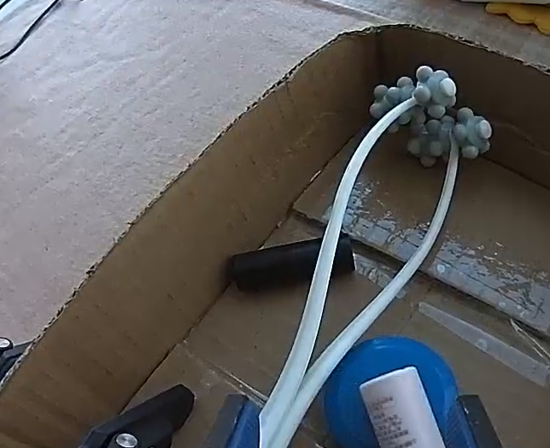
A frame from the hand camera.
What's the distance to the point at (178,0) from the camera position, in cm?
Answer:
The point at (178,0) lies at roughly 41.1 centimetres from the camera.
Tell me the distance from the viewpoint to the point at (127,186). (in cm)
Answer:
The distance from the camera to the point at (127,186) is 28.9 centimetres.
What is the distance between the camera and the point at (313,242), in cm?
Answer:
From the lens, the point at (313,242) is about 22.3 centimetres away.
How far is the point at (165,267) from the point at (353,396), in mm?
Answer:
The straight-line distance between the point at (165,267) and the point at (353,396) is 87 millimetres.
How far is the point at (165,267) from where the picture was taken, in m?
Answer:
The point at (165,267) sits 0.204 metres from the camera.
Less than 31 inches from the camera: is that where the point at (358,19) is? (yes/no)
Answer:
yes
